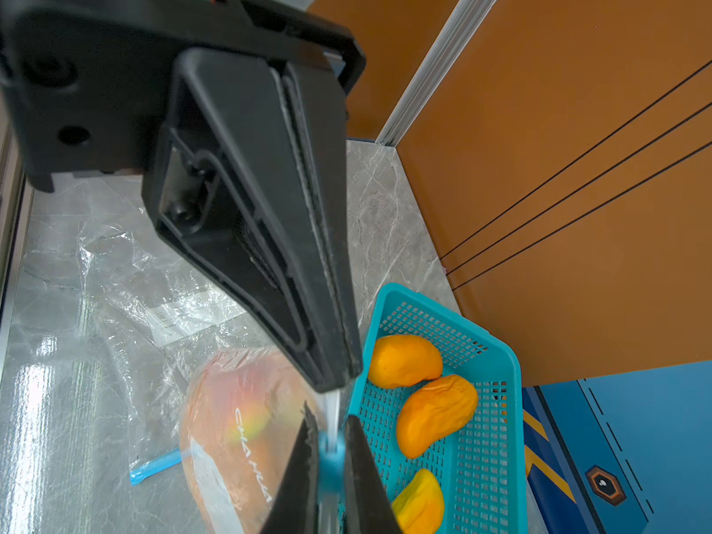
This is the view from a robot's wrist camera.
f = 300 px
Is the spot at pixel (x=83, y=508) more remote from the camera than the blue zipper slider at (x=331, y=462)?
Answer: yes
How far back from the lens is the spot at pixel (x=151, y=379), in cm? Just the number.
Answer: 36.3
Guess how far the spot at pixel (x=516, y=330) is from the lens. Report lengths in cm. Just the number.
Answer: 57.5
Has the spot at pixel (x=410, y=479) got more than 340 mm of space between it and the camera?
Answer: yes
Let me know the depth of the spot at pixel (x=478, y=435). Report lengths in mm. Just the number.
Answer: 488
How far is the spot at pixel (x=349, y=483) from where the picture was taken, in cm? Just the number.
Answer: 7.2
